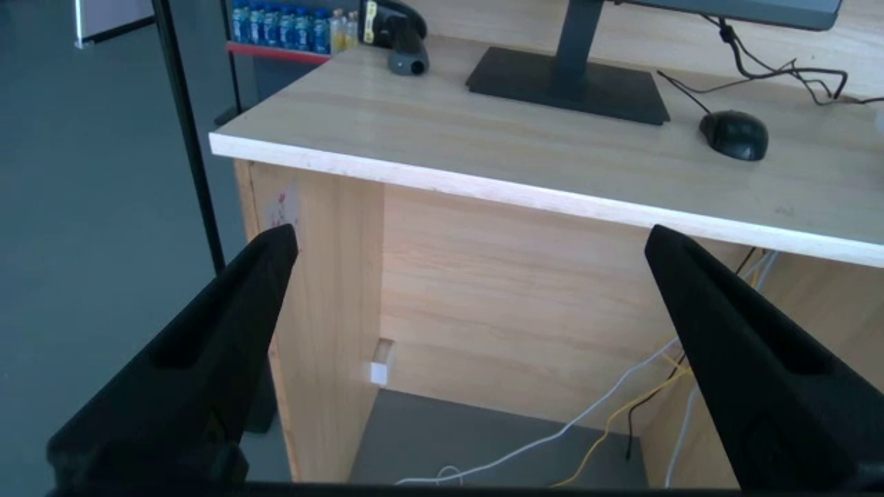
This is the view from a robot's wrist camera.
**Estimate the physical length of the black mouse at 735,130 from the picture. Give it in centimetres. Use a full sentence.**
Lengthwise, the black mouse at 735,130 comes in at around 6.5 centimeters.

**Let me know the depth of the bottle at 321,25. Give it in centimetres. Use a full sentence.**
In camera coordinates, the bottle at 321,25 has a depth of 134.1 centimeters.

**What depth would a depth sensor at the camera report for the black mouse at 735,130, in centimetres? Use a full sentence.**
From the lens, the black mouse at 735,130 is about 43.7 centimeters away.

